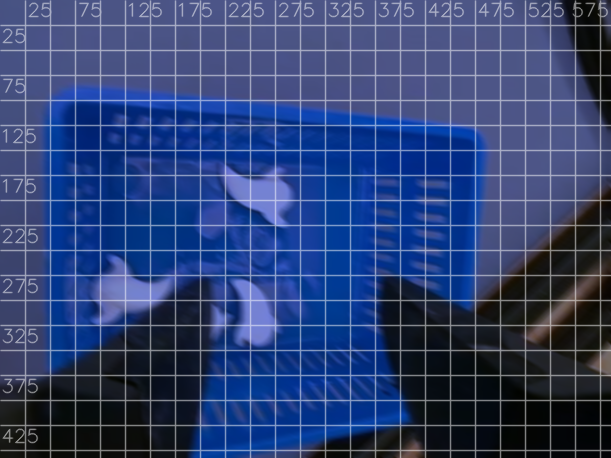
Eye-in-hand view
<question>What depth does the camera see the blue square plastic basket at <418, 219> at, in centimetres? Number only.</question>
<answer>20.0</answer>
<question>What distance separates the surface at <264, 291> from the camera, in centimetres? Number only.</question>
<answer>20.3</answer>
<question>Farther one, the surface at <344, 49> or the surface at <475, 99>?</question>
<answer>surface at <475, 99></answer>
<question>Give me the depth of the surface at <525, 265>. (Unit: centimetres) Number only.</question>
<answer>27.8</answer>
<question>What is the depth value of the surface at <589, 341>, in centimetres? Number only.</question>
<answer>29.1</answer>
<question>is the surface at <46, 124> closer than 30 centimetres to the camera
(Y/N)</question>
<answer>Y</answer>
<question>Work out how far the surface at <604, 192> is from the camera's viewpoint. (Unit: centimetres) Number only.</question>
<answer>30.3</answer>
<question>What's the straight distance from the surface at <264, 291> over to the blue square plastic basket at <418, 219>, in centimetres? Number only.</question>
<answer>7.5</answer>
